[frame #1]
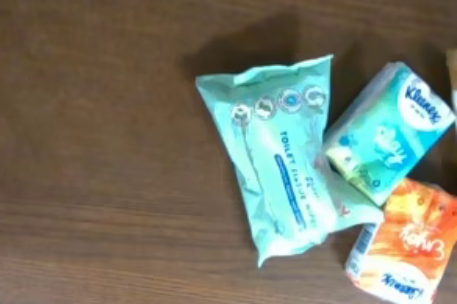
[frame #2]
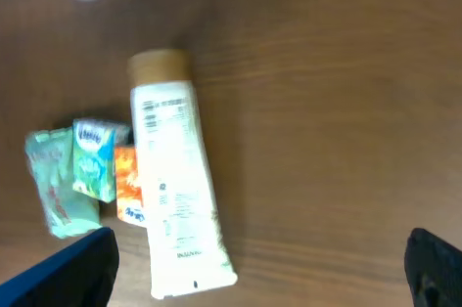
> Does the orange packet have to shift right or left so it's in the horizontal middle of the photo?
Right.
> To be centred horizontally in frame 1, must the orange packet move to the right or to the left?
Left.
